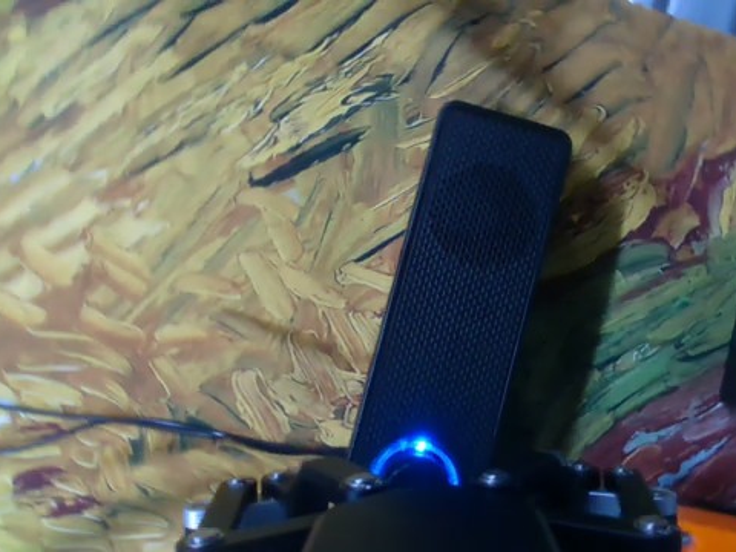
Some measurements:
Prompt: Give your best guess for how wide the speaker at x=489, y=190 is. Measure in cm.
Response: I'd put it at 5.5 cm.

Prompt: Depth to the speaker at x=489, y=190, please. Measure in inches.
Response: I'd estimate 11.2 in.

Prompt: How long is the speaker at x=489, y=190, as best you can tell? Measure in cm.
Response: It measures roughly 14.5 cm.

